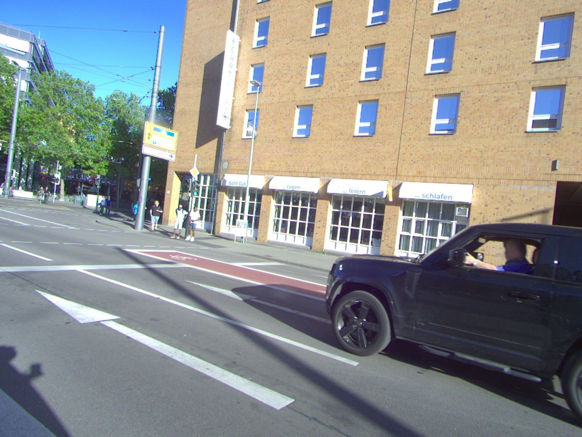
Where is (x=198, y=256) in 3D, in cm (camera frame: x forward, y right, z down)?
(1323, -336, 133)

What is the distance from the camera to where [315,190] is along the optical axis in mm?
19327

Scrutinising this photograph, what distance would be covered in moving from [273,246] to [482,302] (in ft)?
54.8

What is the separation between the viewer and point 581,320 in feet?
10.8

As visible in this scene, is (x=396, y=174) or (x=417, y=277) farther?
(x=396, y=174)

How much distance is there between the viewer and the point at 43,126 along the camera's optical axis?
56.2 metres

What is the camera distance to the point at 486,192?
14876 mm

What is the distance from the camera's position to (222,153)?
2376 cm

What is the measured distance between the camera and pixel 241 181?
22245 millimetres

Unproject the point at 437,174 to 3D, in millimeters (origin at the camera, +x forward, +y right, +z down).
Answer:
(16077, 6668, -1909)

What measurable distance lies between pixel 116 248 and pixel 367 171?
1170 cm

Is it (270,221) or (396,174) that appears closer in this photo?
(396,174)

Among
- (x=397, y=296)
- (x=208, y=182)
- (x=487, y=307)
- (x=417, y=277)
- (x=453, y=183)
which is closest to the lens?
(x=487, y=307)

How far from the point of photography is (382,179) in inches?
691

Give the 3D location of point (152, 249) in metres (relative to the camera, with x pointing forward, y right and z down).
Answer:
(13.79, -5.20, 1.11)

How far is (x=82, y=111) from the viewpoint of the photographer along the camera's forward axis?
57.6m

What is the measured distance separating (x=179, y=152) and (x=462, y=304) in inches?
993

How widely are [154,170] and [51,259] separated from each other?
32051 millimetres

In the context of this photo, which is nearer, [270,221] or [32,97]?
[270,221]

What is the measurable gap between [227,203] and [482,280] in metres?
20.9

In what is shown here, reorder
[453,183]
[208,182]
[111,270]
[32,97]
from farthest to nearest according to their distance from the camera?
[32,97] > [208,182] > [453,183] > [111,270]

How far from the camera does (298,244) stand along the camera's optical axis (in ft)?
66.5

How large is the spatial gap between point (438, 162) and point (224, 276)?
37.6 ft
